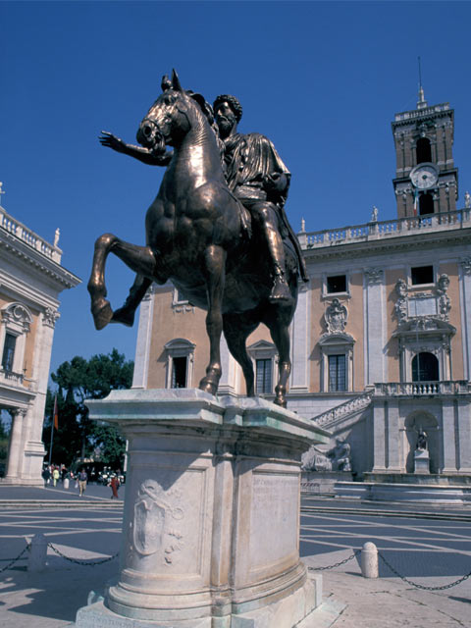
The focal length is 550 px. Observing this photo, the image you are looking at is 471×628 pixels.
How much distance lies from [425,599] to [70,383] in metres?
58.8

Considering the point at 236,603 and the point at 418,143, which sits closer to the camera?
the point at 236,603

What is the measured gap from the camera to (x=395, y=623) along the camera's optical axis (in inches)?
193

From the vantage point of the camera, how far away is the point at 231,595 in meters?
3.92

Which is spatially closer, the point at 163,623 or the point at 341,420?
the point at 163,623

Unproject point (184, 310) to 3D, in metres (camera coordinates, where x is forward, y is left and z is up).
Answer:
(38.16, 3.50, 0.24)

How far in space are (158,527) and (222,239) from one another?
2311 mm

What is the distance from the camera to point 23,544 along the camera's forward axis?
10102 millimetres

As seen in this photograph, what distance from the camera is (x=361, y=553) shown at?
7.50m

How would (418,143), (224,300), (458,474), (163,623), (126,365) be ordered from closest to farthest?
(163,623) → (224,300) → (458,474) → (418,143) → (126,365)

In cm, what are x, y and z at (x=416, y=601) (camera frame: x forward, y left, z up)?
(600, -197, -312)

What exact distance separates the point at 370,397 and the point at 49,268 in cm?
2014

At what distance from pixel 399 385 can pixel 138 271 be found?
85.8 feet

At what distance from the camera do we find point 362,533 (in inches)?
543

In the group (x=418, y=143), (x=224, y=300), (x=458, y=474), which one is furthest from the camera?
(x=418, y=143)

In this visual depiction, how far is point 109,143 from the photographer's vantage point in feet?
15.7

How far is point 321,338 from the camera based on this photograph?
3469cm

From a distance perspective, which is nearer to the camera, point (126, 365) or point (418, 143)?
point (418, 143)

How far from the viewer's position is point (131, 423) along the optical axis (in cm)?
399

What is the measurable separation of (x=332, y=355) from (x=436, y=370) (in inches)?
241

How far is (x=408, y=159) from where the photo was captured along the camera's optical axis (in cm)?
4766

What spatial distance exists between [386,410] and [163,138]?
26.0m

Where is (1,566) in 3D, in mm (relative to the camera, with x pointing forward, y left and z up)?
(7582, 3218, -3474)
